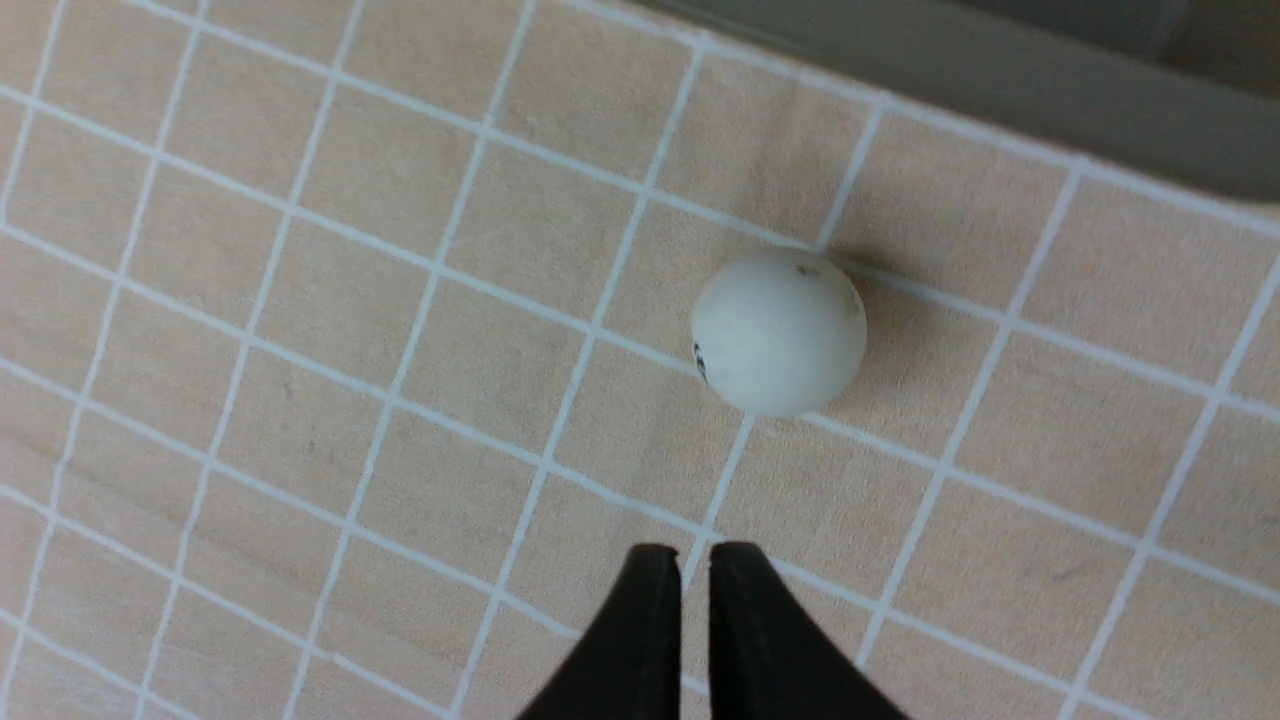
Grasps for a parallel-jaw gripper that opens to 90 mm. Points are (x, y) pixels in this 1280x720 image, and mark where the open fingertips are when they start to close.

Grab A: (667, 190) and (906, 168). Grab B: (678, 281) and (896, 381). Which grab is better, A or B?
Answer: B

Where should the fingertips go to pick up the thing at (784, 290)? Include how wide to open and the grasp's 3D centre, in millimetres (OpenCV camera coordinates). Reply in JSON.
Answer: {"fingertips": [[778, 208], [789, 455]], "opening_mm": 60, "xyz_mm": [30, -10, 218]}

